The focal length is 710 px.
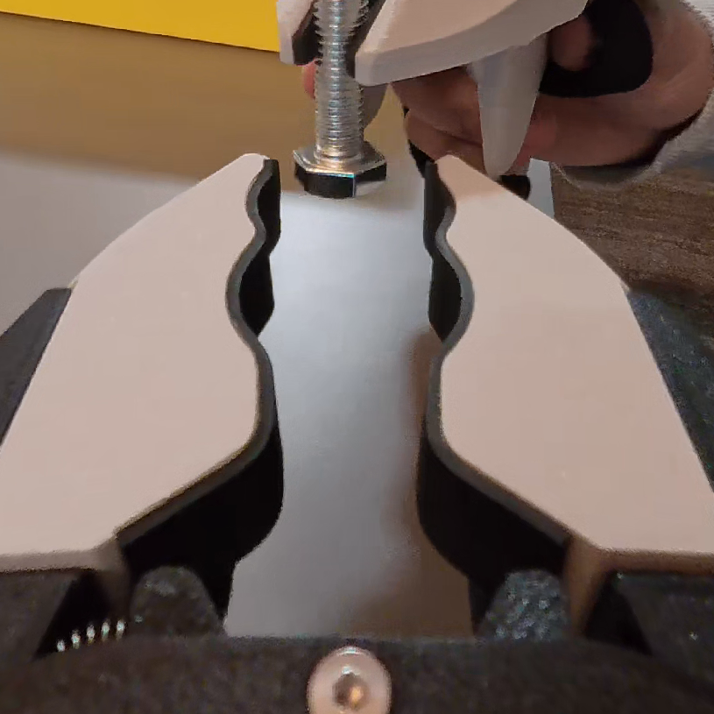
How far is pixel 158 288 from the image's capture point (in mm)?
94

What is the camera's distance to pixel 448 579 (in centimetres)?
19.8

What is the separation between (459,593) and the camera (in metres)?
0.195

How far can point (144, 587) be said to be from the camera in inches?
2.55

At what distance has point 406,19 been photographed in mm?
114

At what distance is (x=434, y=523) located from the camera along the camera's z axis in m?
0.082

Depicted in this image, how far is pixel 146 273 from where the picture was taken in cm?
9.6

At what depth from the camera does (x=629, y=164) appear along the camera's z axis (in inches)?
9.97

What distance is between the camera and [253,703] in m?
0.056
